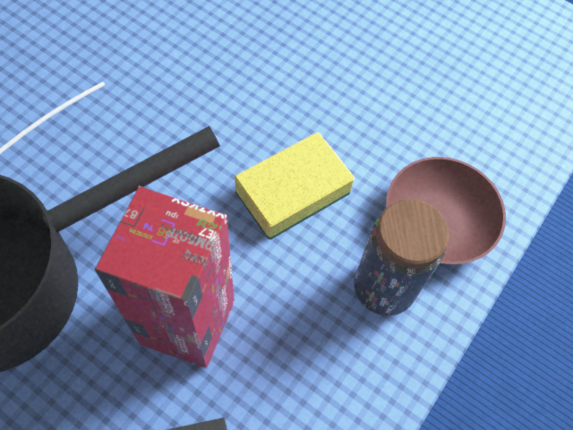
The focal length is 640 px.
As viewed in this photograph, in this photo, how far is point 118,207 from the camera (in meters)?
0.69

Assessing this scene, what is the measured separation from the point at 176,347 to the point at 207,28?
42.7cm

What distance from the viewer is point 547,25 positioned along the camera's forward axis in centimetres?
84.3

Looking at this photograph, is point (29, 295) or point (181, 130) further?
point (181, 130)

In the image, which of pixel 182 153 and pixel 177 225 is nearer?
pixel 177 225

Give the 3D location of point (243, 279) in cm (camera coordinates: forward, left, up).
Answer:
(66.2, 4.4, -6.7)

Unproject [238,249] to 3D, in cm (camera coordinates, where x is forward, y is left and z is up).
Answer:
(67.7, 5.1, -3.7)

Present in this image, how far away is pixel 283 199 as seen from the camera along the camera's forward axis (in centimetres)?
66.7

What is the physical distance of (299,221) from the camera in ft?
2.26

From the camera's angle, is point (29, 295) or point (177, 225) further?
point (29, 295)

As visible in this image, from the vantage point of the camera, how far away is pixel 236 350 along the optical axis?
0.63 m

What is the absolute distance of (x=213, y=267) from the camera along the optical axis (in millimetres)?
492

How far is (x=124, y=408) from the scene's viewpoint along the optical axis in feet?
1.97

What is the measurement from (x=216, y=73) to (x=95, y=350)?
357 millimetres

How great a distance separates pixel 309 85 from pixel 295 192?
17.4cm

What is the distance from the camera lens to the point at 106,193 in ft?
1.92

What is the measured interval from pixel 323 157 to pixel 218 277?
0.23 metres

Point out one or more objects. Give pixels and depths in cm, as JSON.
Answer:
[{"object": "jar", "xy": [400, 256], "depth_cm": 52.9}, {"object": "box", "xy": [170, 275], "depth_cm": 45.2}, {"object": "bowl", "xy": [457, 202], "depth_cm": 71.0}, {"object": "sponge", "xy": [293, 184], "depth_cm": 67.5}]
